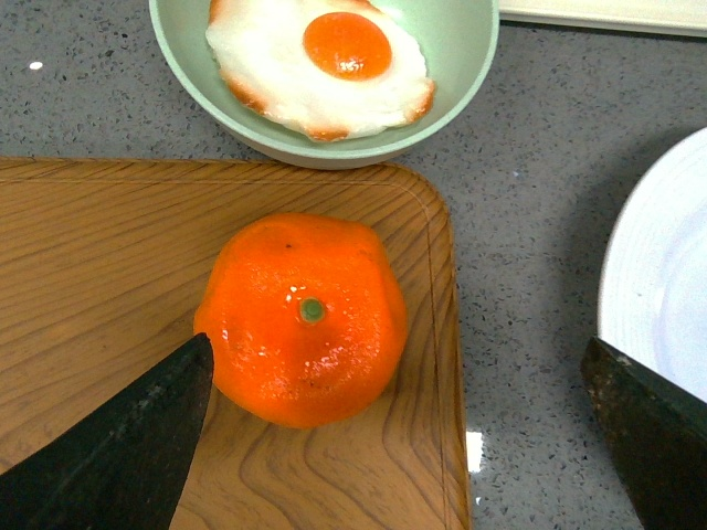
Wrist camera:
camera to pixel column 151, row 242 longer than camera to pixel column 513, row 77?
A: No
B: Yes
A
Camera distance of pixel column 371, row 271?
A: 3 cm
B: 4 cm
C: 8 cm
D: 14 cm
D
Please verify whether the lens is less than 3 cm from pixel column 105, row 443.
A: No
B: Yes
A
Work out how far pixel column 280, row 319 is from the camera's viewpoint.
A: 4 cm
B: 13 cm
C: 2 cm
D: 7 cm
B
